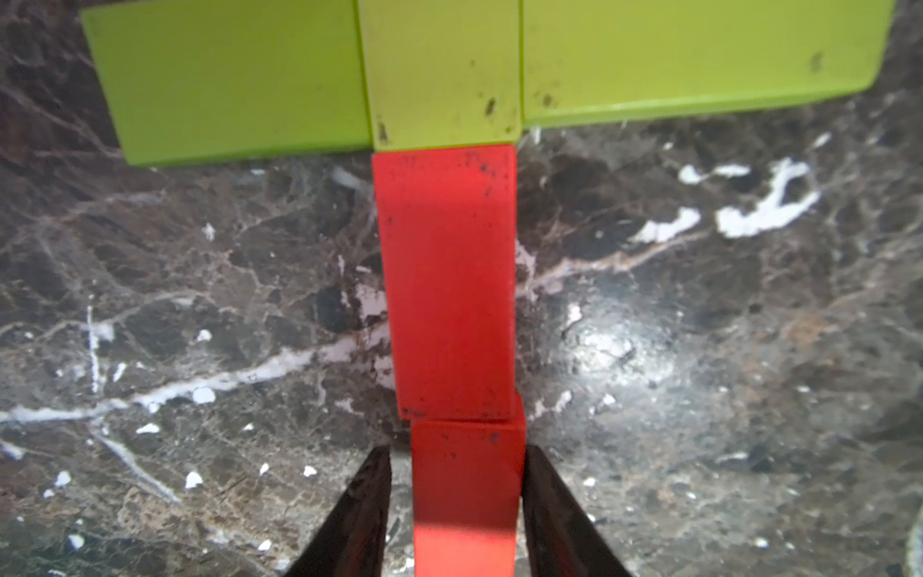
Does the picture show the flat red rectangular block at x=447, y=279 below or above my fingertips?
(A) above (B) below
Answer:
A
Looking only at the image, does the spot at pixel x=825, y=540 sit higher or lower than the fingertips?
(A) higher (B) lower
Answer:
B
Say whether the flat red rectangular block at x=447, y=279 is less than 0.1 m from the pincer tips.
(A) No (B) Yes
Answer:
B
